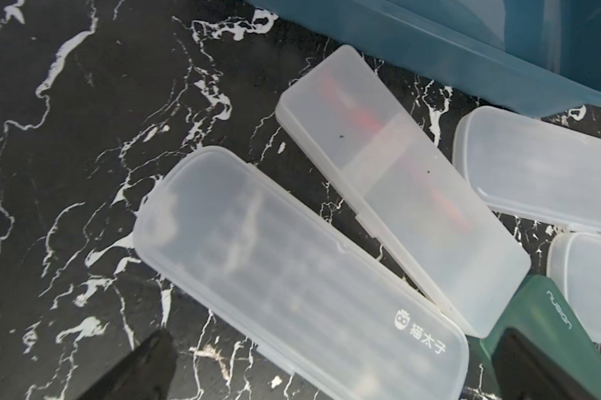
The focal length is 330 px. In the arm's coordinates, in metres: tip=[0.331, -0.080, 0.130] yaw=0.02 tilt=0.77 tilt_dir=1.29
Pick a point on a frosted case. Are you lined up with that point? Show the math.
Frosted case: at (300, 290)
Spot straight below the gripper: (286, 297)
Error right in the picture: about 0.008 m
Error up in the picture: about 0.004 m
Picture right, in the arm's axes = (cos(yaw), sin(yaw)) = (cos(0.02), sin(0.02)) = (1.000, 0.020)
Picture up, in the arm's axes = (-sin(yaw), cos(yaw)) = (-0.020, 1.000)
Move = error right * picture right + error up * picture up = 0.008 * (1.000, 0.020) + 0.004 * (-0.020, 1.000) = (0.008, 0.004) m
New position = tip + move = (0.331, -0.080) + (0.008, 0.004) = (0.339, -0.076) m
Distance to move = sqrt(0.008^2 + 0.004^2) = 0.009 m
Lined up (within 0.02 m)? 0.009 < 0.02, so yes
